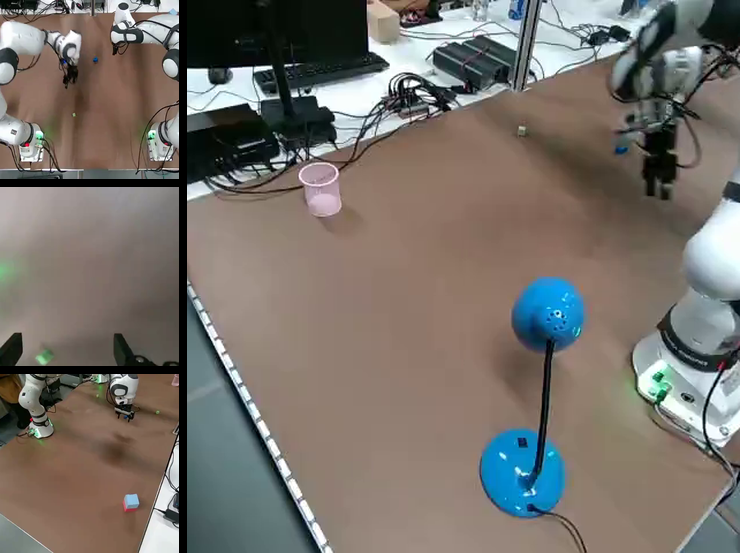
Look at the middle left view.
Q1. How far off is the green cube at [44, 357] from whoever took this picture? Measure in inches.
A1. 12.9

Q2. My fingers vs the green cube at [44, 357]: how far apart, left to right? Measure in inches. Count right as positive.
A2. -2.5

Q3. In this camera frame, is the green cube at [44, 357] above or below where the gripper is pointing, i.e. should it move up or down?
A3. down

